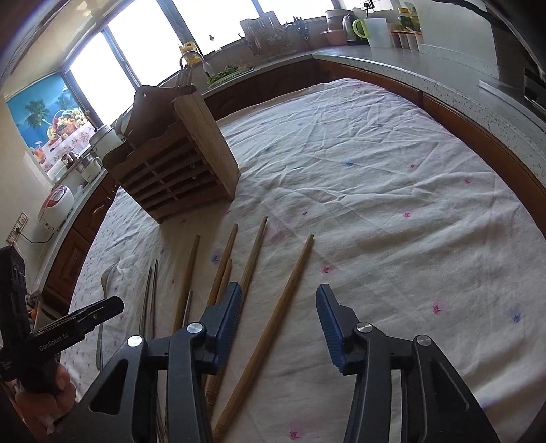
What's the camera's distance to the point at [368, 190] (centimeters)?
18.0 cm.
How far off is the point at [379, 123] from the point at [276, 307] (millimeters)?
My estimate is 272 mm.
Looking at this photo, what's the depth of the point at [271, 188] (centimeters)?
Maybe 23.2 cm.
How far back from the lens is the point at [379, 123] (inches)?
Roughly 9.5 in from the viewpoint.
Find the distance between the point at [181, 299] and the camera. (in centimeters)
I'd say 17.9 cm.
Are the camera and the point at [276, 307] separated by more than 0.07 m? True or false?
True.
